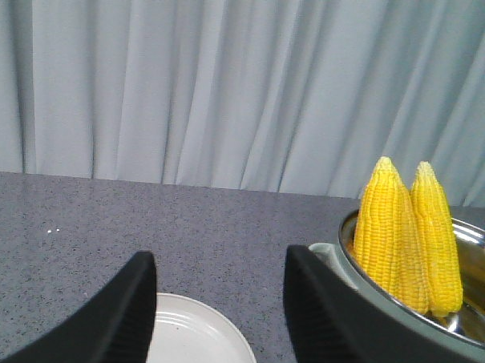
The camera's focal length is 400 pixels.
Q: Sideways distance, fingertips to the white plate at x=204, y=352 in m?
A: 0.012 left
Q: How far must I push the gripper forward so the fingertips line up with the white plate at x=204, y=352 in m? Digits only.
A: 0.222
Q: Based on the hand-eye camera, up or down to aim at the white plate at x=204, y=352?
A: down
